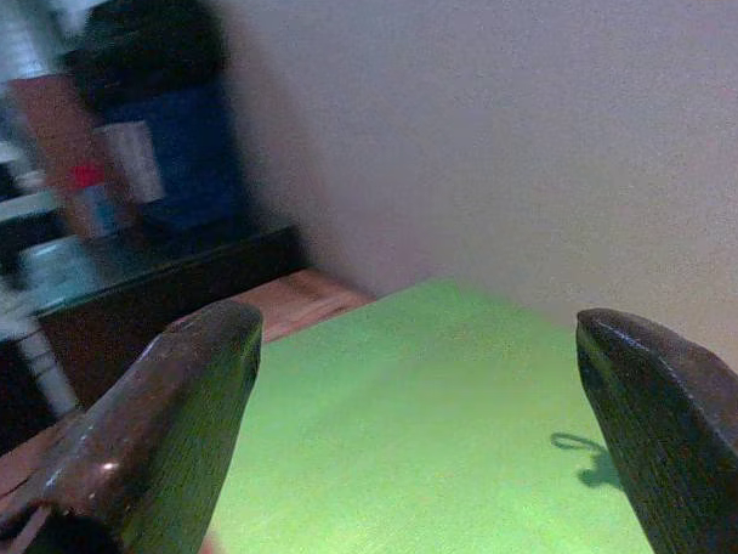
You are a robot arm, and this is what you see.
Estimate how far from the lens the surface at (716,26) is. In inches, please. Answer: 14.6in
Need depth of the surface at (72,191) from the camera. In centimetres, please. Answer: 105.3cm
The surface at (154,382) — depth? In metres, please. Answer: 0.070m
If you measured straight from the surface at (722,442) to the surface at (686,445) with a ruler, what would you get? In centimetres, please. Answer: 0.7cm
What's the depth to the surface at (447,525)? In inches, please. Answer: 14.7in
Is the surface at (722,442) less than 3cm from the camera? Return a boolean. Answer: false
